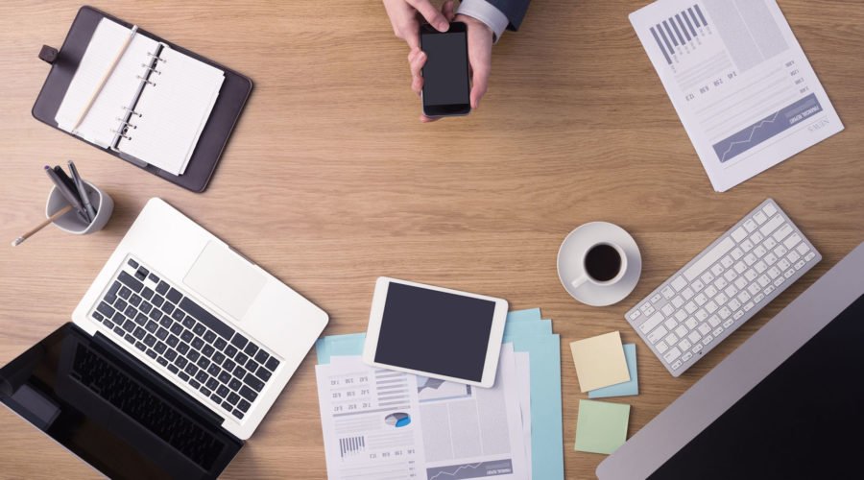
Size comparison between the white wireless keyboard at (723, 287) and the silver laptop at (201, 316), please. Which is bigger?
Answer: The silver laptop.
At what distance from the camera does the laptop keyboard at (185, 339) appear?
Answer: 1.34 meters.
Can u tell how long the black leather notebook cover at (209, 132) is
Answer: 0.29 meters.
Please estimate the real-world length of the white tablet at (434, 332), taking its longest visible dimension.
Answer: 0.20 meters.
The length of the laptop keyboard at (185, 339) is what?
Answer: 0.27 meters.
